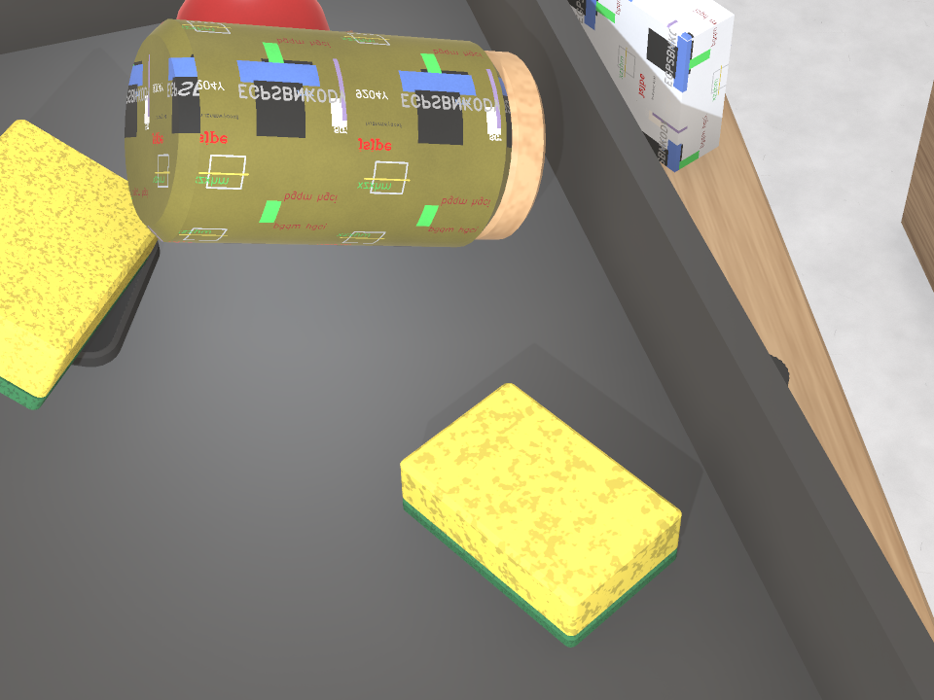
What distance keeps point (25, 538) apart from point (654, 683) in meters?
0.231

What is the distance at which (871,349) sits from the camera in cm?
153.7

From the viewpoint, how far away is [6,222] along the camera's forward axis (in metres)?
0.661

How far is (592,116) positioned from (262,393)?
0.549ft

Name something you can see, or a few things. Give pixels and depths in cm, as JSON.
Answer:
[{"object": "sponge", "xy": [540, 512], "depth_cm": 62.0}, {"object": "box", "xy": [665, 68], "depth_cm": 74.7}]

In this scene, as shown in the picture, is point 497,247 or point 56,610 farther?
point 497,247

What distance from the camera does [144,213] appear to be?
26.72 inches

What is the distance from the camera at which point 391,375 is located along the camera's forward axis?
2.297ft

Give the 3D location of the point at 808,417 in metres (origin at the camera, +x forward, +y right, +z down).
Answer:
(0.687, 0.130, 0.026)

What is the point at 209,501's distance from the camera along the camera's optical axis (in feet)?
2.166

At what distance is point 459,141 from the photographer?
681 millimetres

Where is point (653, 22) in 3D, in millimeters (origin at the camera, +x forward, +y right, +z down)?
(738, 76, -134)

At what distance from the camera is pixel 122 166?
0.783 meters

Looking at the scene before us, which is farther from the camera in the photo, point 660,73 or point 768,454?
point 660,73

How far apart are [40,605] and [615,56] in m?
0.334

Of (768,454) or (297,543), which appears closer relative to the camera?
(768,454)

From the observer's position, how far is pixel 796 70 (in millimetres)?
1787

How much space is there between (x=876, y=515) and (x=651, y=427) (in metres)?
0.089
